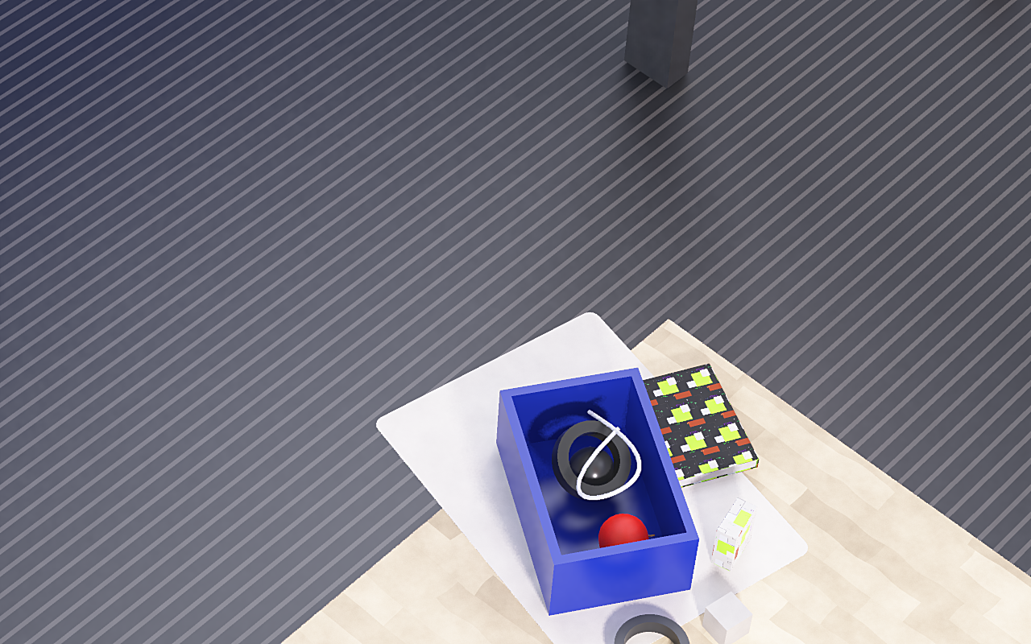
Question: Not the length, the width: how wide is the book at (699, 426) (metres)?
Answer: approximately 0.11 meters

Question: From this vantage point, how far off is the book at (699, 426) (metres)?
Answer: approximately 3.67 meters

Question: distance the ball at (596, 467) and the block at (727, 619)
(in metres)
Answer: approximately 0.29 meters

